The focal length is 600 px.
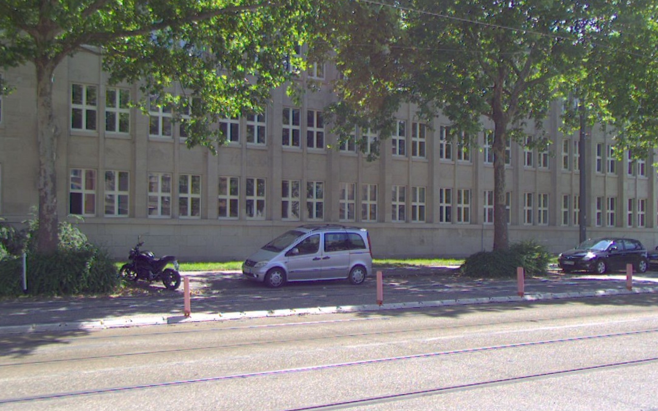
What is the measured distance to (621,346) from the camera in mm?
7636

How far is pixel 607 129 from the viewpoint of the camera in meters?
42.7

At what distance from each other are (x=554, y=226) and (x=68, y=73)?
2978cm

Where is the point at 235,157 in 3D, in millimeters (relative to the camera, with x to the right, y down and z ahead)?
(-4522, -2214, 28693)

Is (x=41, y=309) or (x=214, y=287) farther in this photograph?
(x=214, y=287)

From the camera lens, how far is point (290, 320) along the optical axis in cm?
929

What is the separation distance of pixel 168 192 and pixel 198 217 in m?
1.74

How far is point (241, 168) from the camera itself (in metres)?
28.8

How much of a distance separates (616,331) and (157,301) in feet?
26.4

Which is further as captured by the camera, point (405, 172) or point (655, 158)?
point (655, 158)

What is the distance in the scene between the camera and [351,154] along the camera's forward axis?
3203 cm

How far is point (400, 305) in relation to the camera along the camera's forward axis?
11.5 meters

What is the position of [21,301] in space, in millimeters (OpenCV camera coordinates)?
(-6193, 1858, 11771)

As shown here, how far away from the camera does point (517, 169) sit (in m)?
37.8

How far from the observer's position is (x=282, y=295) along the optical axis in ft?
43.6

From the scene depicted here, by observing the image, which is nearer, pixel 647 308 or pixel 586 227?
pixel 647 308

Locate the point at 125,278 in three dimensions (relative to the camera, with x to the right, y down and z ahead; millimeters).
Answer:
(-5667, 1939, 16365)

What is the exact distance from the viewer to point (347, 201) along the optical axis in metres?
32.7

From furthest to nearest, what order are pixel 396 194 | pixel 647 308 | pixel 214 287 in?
1. pixel 396 194
2. pixel 214 287
3. pixel 647 308

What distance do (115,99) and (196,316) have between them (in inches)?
756

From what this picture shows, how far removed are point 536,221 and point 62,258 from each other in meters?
30.5

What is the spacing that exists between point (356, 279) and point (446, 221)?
659 inches

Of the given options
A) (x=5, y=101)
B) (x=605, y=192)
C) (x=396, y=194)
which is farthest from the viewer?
(x=605, y=192)
